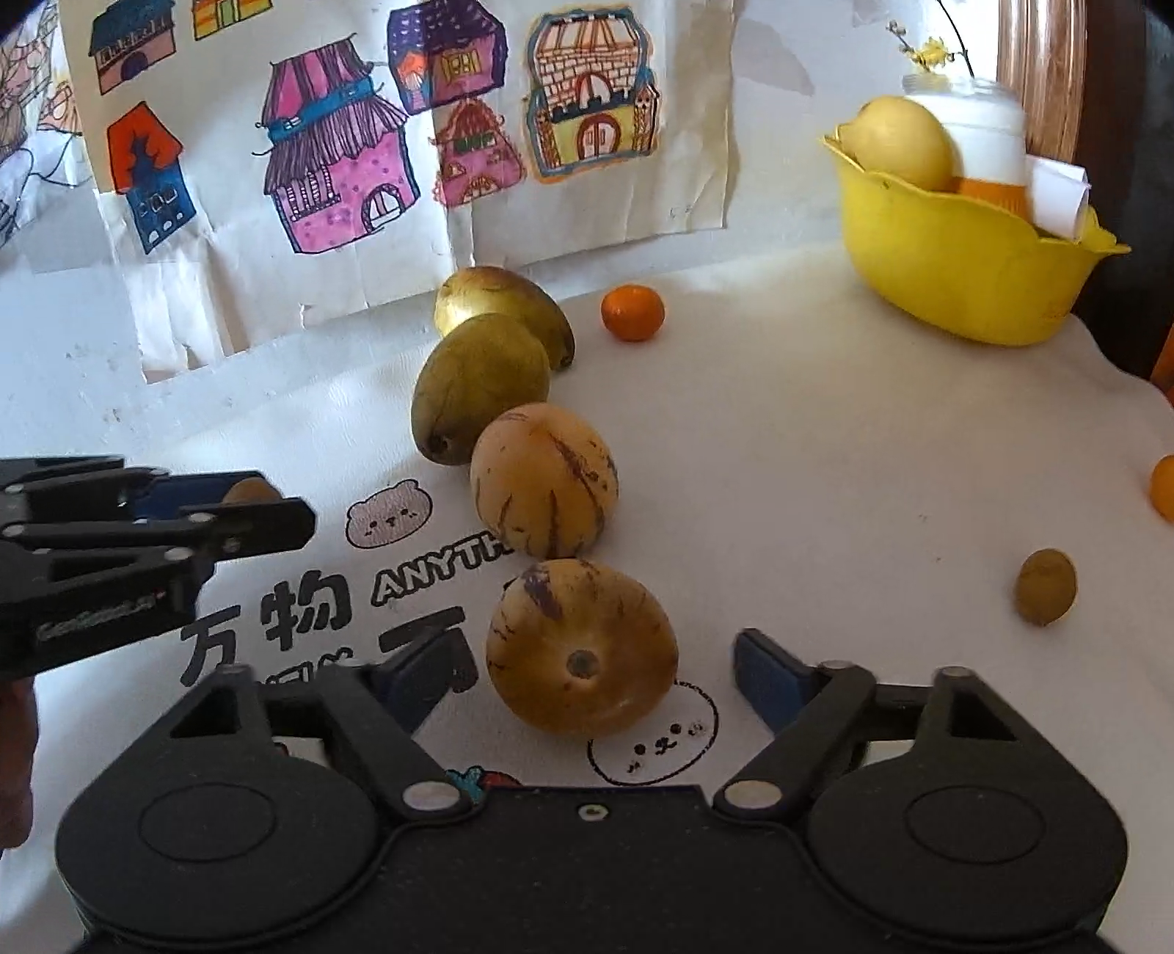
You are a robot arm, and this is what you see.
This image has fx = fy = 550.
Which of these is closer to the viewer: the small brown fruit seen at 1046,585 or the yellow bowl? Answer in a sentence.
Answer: The nearer to the camera, of the small brown fruit seen at 1046,585 and the yellow bowl, is the small brown fruit.
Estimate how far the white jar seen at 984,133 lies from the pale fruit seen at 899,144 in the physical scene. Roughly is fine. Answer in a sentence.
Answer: The actual distance between the pale fruit seen at 899,144 and the white jar is close to 7 centimetres.
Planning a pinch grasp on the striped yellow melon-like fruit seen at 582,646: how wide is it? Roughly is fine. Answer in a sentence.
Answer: The true width of the striped yellow melon-like fruit seen at 582,646 is 5 centimetres.
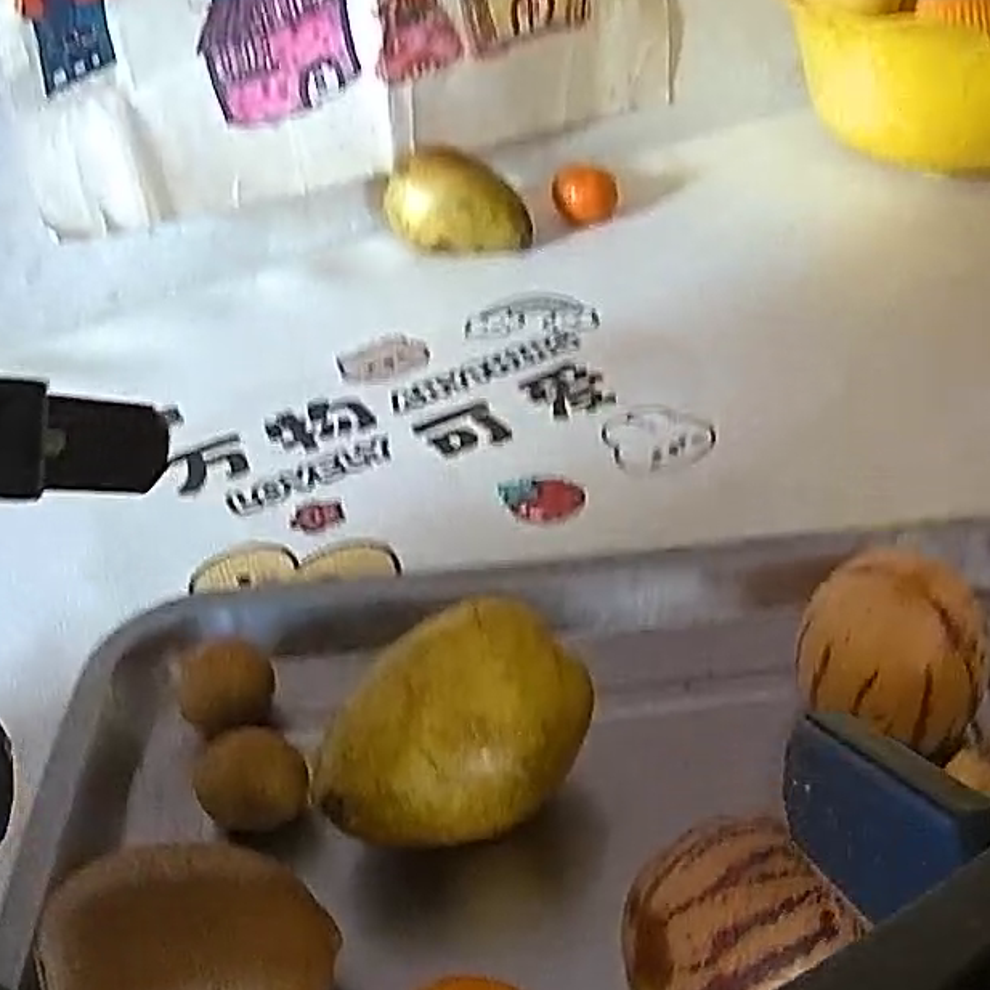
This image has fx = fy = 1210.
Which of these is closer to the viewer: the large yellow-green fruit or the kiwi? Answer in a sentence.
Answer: The nearer to the camera, of the large yellow-green fruit and the kiwi, is the kiwi.
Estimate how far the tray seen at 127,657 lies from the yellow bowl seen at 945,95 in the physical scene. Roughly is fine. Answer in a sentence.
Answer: The actual distance between the yellow bowl and the tray is close to 47 centimetres.
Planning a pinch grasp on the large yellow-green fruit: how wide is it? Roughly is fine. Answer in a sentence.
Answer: The true width of the large yellow-green fruit is 7 centimetres.
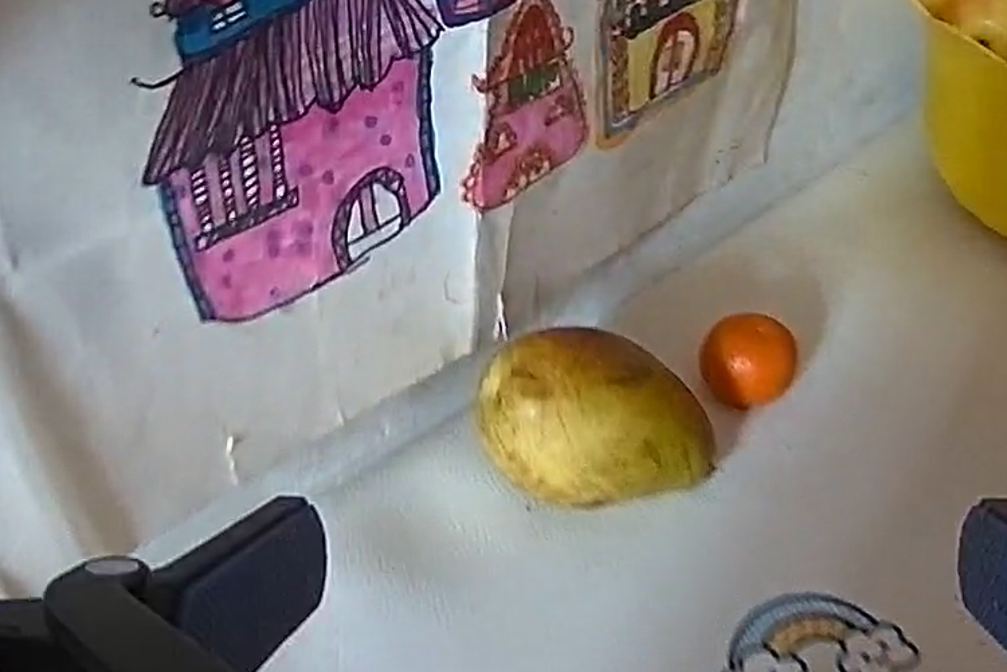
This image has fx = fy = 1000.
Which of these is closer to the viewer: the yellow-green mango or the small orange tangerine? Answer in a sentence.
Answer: The nearer to the camera, of the yellow-green mango and the small orange tangerine, is the yellow-green mango.
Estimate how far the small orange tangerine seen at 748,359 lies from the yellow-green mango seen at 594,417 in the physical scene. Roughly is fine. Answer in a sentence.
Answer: The actual distance between the yellow-green mango and the small orange tangerine is close to 8 centimetres.
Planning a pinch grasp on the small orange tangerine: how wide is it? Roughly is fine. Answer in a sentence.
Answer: The true width of the small orange tangerine is 3 centimetres.
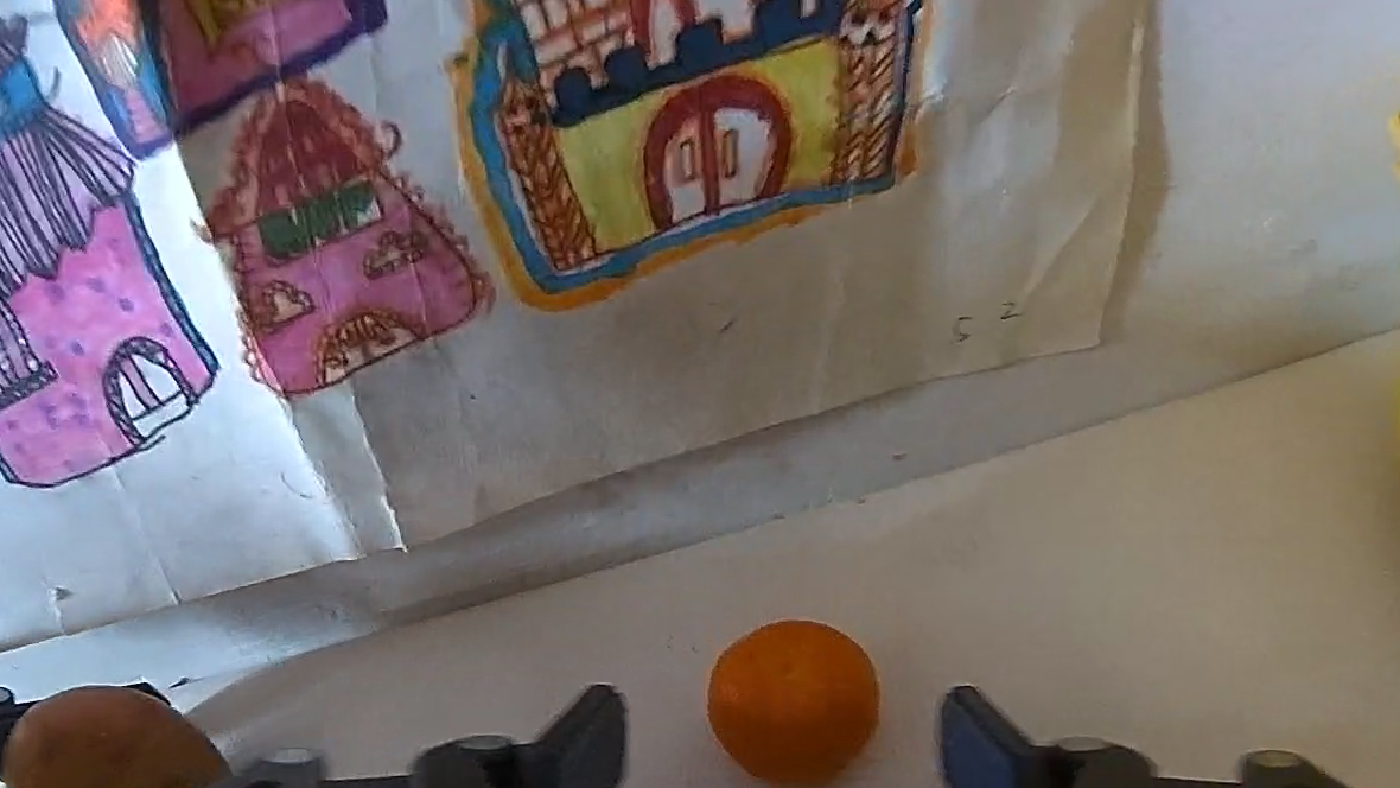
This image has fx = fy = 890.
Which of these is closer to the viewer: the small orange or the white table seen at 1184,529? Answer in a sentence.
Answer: The nearer to the camera, of the small orange and the white table, is the small orange.
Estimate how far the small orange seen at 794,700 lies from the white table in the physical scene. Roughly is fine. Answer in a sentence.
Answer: The actual distance between the white table and the small orange is close to 11 centimetres.
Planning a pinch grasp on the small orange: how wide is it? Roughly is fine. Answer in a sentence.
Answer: The true width of the small orange is 3 centimetres.
